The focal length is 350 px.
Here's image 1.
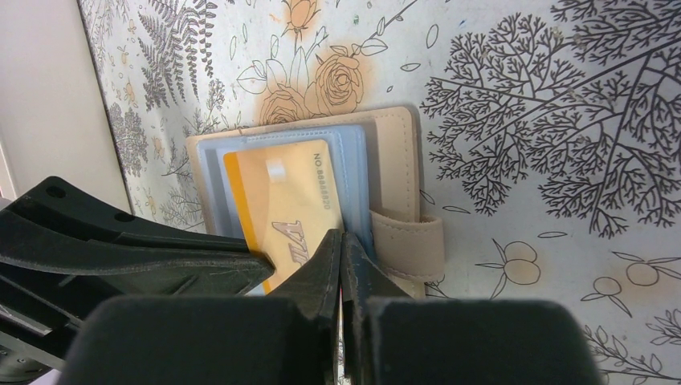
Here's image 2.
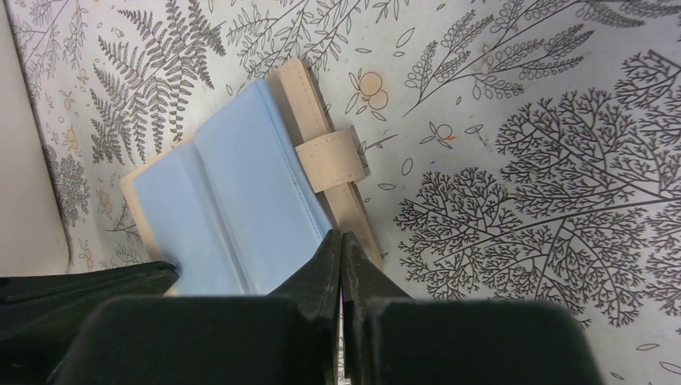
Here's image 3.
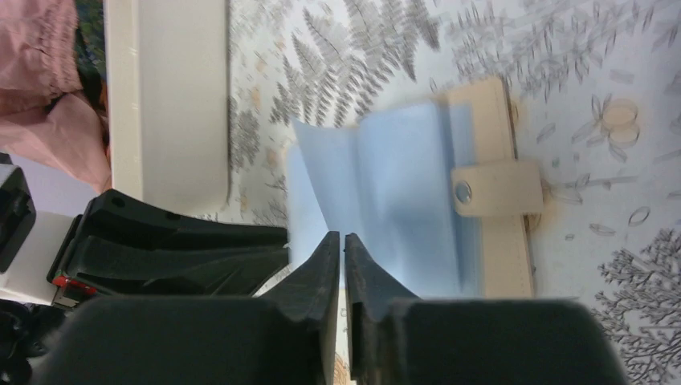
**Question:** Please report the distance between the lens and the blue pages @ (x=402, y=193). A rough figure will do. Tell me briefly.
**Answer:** It's 0.19m away.

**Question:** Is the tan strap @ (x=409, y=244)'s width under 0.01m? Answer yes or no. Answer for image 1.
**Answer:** no

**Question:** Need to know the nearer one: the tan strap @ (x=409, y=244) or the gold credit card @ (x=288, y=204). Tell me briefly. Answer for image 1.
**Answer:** Should be the tan strap.

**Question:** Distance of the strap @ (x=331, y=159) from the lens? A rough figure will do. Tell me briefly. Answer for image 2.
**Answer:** The strap @ (x=331, y=159) sits about 0.14m away.

